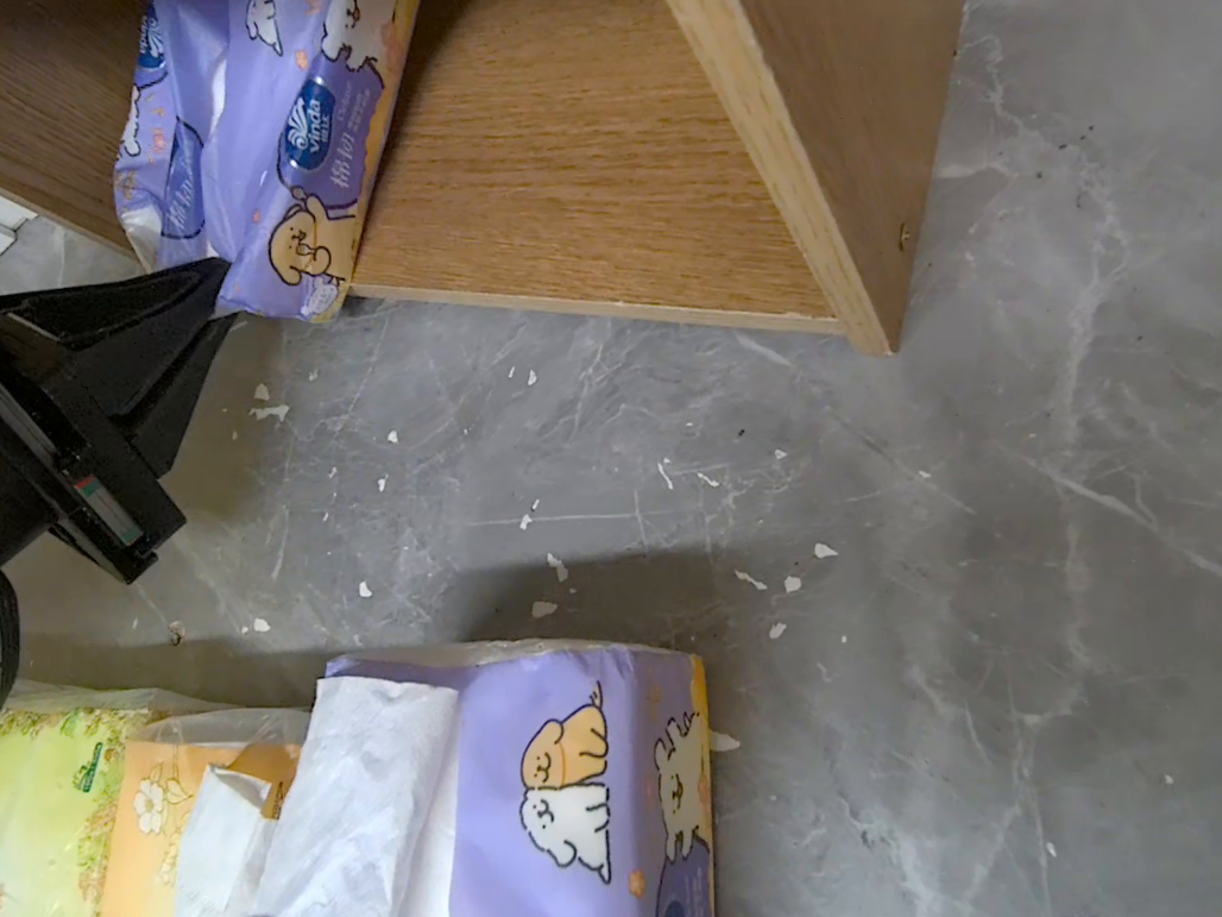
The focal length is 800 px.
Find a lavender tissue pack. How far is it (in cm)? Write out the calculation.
Pixel: (264, 101)
Opposite edges: (134, 77), (392, 115)
Size in pixels = sqrt((392 - 134)^2 + (115 - 77)^2) = 261 px
Actual size: about 9.4 cm
Distance = focal length * actual size / size in pixels = 800 * 9.4 / 261 = 28.8 cm
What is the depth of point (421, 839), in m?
0.194
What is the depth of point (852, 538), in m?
0.232
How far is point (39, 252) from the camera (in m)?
0.443
